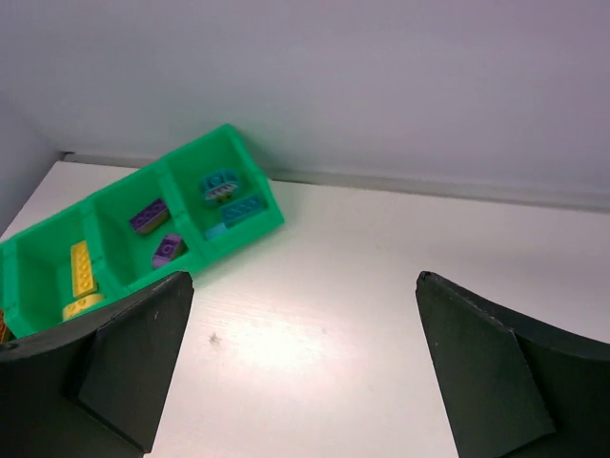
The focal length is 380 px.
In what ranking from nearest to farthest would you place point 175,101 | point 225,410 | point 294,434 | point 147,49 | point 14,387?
point 14,387 → point 294,434 → point 225,410 → point 147,49 → point 175,101

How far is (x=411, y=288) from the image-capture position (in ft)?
1.50

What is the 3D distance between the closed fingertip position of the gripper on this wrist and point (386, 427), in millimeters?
313

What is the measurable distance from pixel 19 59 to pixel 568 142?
74.7 centimetres

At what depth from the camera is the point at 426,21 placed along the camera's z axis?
34.7cm

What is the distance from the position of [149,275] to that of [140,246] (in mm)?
106

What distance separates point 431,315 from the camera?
0.430ft

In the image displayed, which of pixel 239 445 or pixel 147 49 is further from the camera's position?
pixel 147 49

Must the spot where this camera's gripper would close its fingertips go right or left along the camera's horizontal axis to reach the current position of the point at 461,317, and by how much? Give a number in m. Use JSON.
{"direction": "right", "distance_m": 0.045}

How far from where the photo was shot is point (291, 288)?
492 millimetres

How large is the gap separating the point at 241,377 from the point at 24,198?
0.59 metres

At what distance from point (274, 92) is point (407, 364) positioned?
0.36 meters

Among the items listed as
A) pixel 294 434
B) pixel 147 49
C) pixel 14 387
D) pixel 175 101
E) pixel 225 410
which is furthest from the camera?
pixel 175 101

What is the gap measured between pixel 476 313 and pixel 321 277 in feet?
1.30

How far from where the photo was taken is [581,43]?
32.5 cm

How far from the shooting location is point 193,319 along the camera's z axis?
49.8 centimetres

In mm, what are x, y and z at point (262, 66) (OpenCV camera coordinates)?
(-47, -192, 446)

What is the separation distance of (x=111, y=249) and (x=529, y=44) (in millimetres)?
539

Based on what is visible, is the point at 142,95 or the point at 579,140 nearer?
the point at 579,140

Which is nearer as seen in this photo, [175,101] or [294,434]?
[294,434]

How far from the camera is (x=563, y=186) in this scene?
1.553ft

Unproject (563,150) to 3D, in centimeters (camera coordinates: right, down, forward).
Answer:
(30.1, -8.9, 42.7)

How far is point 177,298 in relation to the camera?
136mm

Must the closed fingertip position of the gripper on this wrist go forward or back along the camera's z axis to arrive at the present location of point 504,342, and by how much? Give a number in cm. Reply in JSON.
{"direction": "back", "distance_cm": 6.7}

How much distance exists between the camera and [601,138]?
0.40 metres

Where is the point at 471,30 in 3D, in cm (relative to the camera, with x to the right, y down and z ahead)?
(15.6, -18.1, 34.2)

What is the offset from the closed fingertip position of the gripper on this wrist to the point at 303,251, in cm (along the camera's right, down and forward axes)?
(0.3, 1.2, 36.8)
